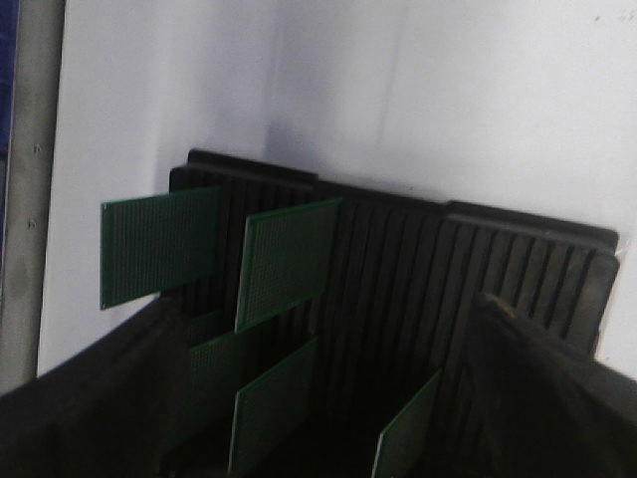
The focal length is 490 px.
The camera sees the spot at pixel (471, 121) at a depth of 289 mm.
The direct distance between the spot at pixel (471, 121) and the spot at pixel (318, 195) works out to 100 mm.
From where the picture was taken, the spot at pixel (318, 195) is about 285 mm away.
